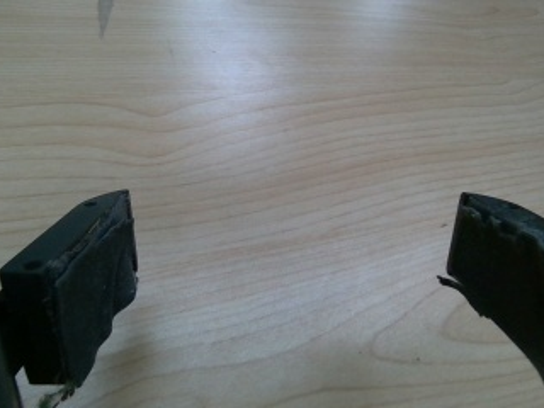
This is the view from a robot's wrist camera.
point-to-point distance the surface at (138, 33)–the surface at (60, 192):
0.113 metres
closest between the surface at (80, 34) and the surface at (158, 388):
the surface at (158, 388)
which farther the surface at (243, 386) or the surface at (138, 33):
the surface at (138, 33)
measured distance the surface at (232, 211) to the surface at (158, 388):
0.064 metres
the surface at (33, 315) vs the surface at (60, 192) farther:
the surface at (60, 192)
